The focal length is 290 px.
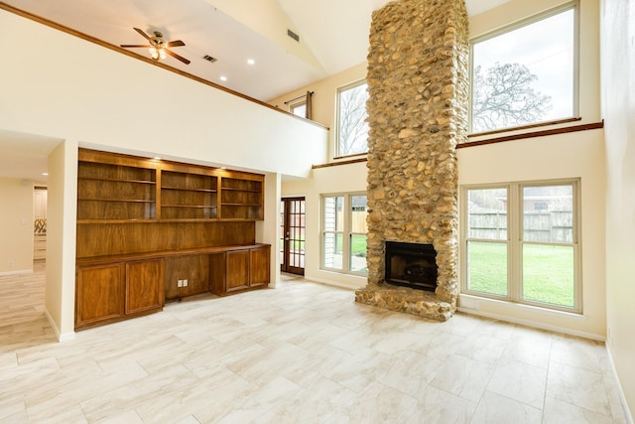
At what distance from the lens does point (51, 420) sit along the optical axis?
2.20 m

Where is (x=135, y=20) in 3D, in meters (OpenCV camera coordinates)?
(-3.47, -3.65, 5.60)

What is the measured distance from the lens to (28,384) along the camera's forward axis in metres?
2.66

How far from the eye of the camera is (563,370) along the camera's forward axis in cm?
299

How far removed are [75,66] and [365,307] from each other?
17.3ft

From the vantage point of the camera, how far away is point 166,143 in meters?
4.46

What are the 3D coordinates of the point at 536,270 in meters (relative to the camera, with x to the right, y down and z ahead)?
(3.22, 0.86, 4.32)

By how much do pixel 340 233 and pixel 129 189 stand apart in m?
4.20

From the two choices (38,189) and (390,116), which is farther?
(38,189)

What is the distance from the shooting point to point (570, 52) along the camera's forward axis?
4.51 meters

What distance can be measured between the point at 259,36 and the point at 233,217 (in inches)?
150

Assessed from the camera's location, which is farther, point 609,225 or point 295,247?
point 295,247

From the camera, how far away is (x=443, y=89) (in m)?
4.80

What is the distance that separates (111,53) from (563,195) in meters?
6.43

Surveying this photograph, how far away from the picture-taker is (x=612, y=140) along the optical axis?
3.11 m

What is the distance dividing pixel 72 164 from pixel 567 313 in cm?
674

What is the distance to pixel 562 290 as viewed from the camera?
412 cm

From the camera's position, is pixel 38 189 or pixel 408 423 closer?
pixel 408 423

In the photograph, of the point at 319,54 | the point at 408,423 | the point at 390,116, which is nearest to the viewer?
the point at 408,423

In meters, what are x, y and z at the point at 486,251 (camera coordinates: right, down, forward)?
(2.74, 0.64, 4.76)

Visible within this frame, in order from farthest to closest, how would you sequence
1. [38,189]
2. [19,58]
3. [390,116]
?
1. [38,189]
2. [390,116]
3. [19,58]

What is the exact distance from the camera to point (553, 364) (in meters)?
3.11

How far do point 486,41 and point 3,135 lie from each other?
7331 mm
